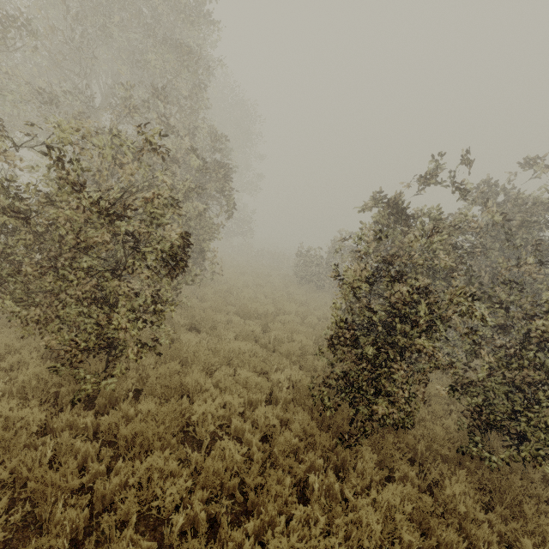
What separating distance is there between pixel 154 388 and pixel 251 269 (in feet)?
51.0

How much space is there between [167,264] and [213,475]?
117 inches

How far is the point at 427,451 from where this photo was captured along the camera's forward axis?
5355mm

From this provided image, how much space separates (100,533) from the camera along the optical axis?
304cm

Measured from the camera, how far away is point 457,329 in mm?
3852

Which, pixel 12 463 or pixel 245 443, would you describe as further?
pixel 245 443

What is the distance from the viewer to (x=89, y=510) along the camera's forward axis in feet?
10.6

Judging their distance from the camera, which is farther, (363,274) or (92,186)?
(92,186)

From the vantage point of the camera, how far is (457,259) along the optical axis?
780cm

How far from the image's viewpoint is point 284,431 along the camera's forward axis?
15.9 ft

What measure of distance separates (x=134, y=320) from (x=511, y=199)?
991 cm

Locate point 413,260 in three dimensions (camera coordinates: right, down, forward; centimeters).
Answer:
(187, -19, 368)

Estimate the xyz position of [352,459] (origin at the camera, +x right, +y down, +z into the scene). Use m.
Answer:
(1.32, 3.15, 4.67)

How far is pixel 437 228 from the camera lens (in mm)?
4113

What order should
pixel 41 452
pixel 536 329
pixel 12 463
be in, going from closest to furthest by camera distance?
1. pixel 12 463
2. pixel 41 452
3. pixel 536 329

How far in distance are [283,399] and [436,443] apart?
119 inches

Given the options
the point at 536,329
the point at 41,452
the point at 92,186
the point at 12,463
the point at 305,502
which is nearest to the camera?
the point at 12,463

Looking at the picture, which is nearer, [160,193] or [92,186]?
[160,193]

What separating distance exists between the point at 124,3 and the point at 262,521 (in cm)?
1249

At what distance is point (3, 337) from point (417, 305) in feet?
24.4

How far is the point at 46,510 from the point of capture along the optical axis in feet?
9.82

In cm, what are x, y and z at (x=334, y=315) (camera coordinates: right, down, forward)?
(96, 65, 435)

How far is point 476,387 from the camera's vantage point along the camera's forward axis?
5621 mm
